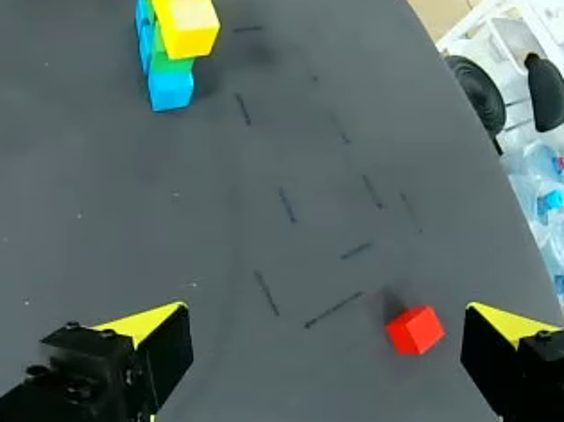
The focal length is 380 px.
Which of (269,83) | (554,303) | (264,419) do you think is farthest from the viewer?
(554,303)

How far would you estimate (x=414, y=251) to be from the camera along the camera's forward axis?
33.1cm

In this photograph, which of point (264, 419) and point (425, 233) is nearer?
point (264, 419)

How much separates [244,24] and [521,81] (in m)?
1.325

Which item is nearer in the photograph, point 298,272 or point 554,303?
point 298,272

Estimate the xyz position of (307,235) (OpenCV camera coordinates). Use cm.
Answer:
(2.0, 1.9, 30.1)

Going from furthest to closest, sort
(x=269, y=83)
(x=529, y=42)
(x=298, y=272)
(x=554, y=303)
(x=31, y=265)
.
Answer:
(x=529, y=42)
(x=554, y=303)
(x=269, y=83)
(x=298, y=272)
(x=31, y=265)

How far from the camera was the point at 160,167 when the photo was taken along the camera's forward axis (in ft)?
0.904

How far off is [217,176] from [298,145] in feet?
0.253

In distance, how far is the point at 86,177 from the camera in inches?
9.98

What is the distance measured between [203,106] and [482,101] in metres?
1.069

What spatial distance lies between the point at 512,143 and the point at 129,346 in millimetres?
1419

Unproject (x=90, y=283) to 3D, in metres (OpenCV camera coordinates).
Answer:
(-0.134, 0.052, 0.236)

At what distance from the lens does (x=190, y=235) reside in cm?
27.0

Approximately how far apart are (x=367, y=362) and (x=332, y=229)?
0.376ft

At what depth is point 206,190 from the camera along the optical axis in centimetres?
28.4

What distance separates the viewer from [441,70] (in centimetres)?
42.3

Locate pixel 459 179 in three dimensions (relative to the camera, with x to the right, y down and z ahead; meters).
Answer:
(0.191, -0.032, 0.378)

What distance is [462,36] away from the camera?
4.624 ft

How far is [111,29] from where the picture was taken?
0.289 meters

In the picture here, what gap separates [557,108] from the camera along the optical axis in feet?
2.864

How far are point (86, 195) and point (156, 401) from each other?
203 mm

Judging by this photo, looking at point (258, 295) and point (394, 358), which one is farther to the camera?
point (394, 358)
